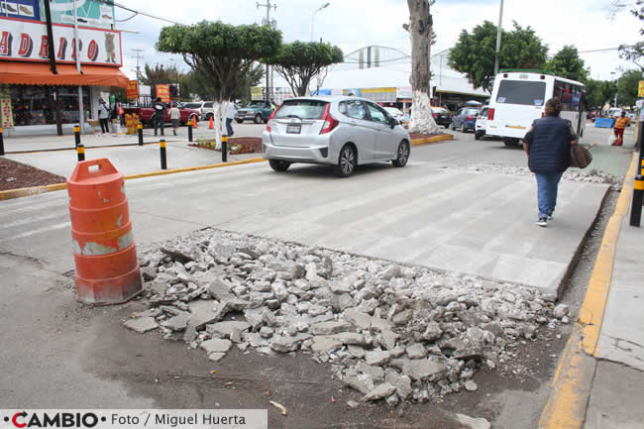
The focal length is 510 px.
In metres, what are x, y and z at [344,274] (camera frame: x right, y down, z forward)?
(0.22, 0.59, 5.02)

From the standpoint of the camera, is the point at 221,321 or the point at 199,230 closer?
the point at 221,321

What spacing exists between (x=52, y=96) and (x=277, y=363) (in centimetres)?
2466

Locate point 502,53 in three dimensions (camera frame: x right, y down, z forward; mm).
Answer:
(18476, -16400, 52250)

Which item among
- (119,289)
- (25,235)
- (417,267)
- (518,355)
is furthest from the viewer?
(25,235)

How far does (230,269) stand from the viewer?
497 cm

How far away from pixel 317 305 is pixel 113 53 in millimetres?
25275

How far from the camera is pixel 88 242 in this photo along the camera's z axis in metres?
4.25

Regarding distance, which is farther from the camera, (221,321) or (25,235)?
(25,235)

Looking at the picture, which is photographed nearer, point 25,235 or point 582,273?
point 582,273

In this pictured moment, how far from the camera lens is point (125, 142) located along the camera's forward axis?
63.9ft

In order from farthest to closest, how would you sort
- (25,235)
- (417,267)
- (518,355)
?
(25,235) → (417,267) → (518,355)

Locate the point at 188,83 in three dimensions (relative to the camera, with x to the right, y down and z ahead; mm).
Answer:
(-20620, -20237, 79125)

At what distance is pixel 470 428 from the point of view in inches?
113

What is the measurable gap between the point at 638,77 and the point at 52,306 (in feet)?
296

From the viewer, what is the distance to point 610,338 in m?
3.71

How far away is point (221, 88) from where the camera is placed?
1662 cm

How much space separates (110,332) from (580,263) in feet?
16.5

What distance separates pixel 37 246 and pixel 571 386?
576cm

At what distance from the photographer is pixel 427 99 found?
25984 mm

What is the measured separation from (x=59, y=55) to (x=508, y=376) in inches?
989

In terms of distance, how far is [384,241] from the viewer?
6219 millimetres

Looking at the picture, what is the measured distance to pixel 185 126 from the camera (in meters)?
32.4
